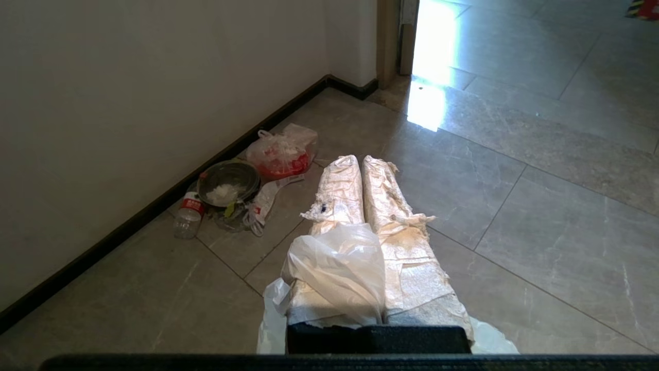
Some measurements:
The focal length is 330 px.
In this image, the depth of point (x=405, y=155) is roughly forty-three inches.
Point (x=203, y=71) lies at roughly thirty-six inches from the camera.
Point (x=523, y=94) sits forty-nine inches from the camera.
